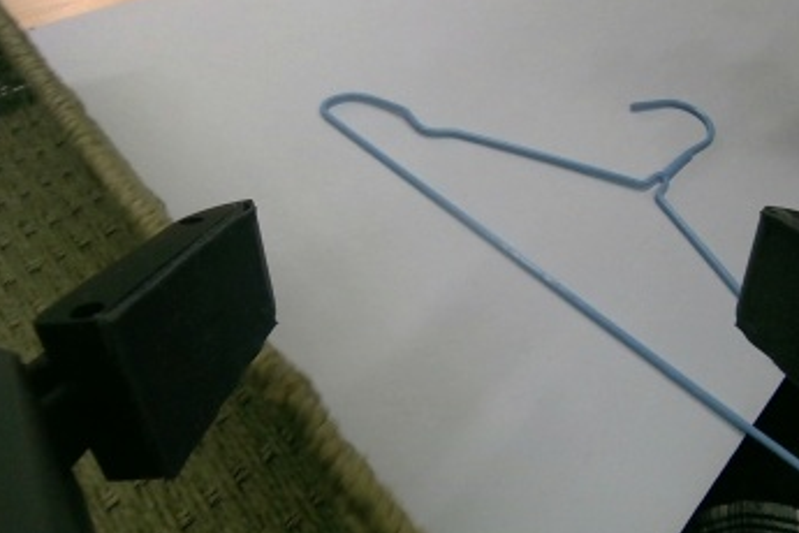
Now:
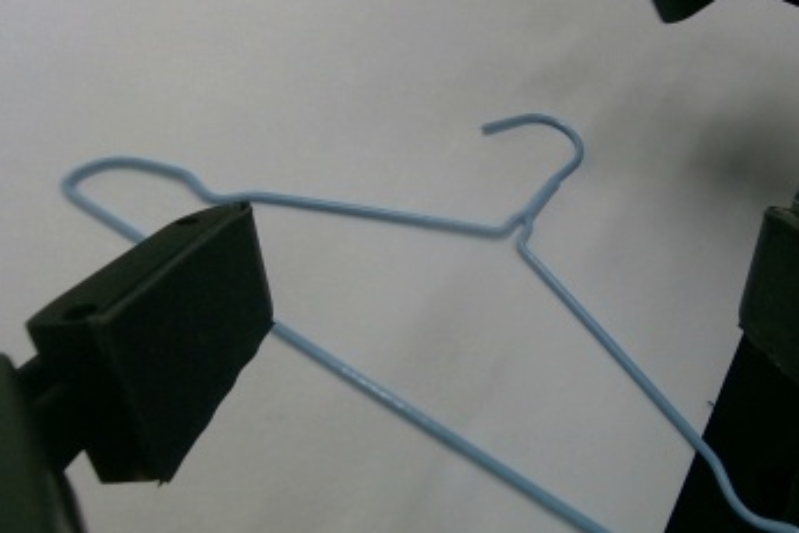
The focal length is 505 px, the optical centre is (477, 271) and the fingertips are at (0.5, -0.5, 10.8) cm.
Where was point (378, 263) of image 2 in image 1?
[545, 192]
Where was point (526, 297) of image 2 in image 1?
[661, 234]
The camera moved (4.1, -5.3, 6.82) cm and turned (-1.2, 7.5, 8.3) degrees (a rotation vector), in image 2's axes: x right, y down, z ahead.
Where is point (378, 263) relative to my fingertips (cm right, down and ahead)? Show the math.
In image 1: (545, 192)
Lens distortion: small
With the camera's turn undone = (545, 192) rotated by (1.2, -7.5, -8.3) degrees = (466, 178)
Disparity in x = 466 − 378 = 88 px
Pixels from centre = 466 − 477 = -11 px
Depth = (focal length × move right − pixels from centre × move ahead) ÷ disparity = (505 × 4.1 − (-11) × 6.82) ÷ 88 = (2070.5 − (-75.02)) ÷ 88 = 2145.52 ÷ 88 = 24.4 cm
Right of the camera = (x − centre x) × depth ÷ focal length = (378 − 477) × 24.4 ÷ 505 = -4.8 cm
Down from the camera = (y − centre y) × depth ÷ focal length = (263 − 271) × 24.4 ÷ 505 = -0.4 cm
Offset = (right, down, depth) − fingertips = (-4.8, -0.4, 24.4) − (0.5, -0.5, 10.8) = (-5.3, 0.1, 13.6) cm
Between the fingers? no
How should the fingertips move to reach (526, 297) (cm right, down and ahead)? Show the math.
In image 1: (661, 234)
Lens distortion: small
With the camera's turn undone = (661, 234) rotated by (1.2, -7.5, -8.3) degrees = (582, 204)
Disparity in y = 204 − 297 = -93 px
Pixels from centre = 204 − 271 = -67 px
Depth = (focal length × move down − pixels from centre × move ahead) ÷ disparity = (505 × (-5.3) − (-67) × 6.82) ÷ (-93) = (-2676.5 − (-456.94)) ÷ (-93) = -2219.56 ÷ (-93) = 23.9 cm
Right of the camera = (x − centre x) × depth ÷ focal length = (526 − 477) × 23.9 ÷ 505 = 2.3 cm
Down from the camera = (y − centre y) × depth ÷ focal length = (297 − 271) × 23.9 ÷ 505 = 1.2 cm
Offset = (right, down, depth) − fingertips = (2.3, 1.2, 23.9) − (0.5, -0.5, 10.8) = (1.8, 1.7, 13.1) cm
Between the fingers? no
